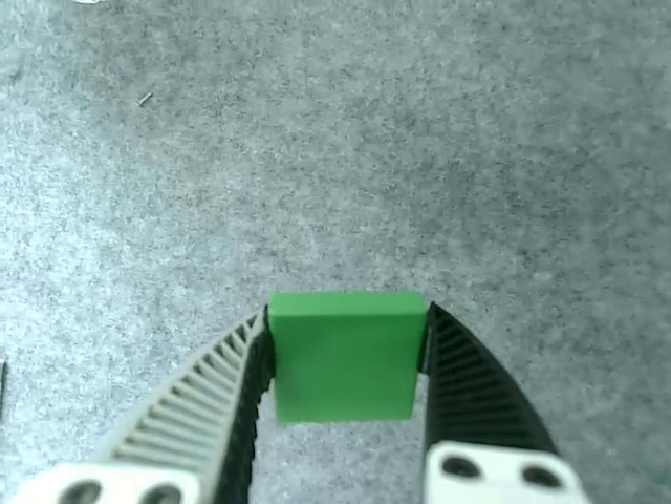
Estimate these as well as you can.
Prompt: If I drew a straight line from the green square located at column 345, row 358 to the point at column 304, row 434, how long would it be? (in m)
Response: Approx. 0.109 m

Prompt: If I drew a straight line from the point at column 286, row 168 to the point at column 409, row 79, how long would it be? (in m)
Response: Approx. 0.071 m

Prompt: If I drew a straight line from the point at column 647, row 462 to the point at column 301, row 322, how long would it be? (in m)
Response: Approx. 0.199 m

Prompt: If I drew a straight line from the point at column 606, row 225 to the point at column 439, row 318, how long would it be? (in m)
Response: Approx. 0.132 m

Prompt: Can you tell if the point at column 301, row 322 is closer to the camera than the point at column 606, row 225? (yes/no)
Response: Yes

